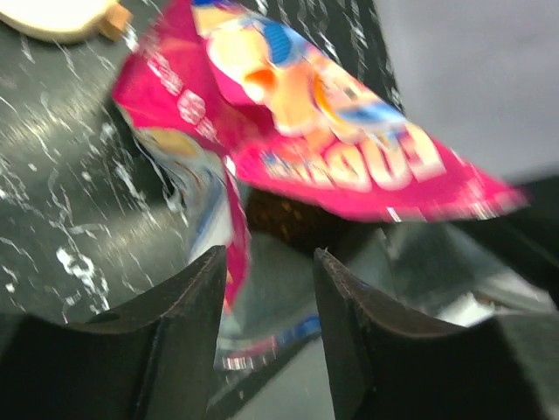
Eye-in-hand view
Along the camera's viewing axis, pixel (35, 275) is three hundred sixty millimetres out.
The estimated depth of pixel (148, 230) from the camera is four hundred fifteen millimetres.
As the crow flies, pixel (39, 287) to pixel (534, 210) is four hundred thirty-five millimetres.
Relative to the camera, pixel (93, 65) sits at a depth of three hundred fifty-seven millimetres.
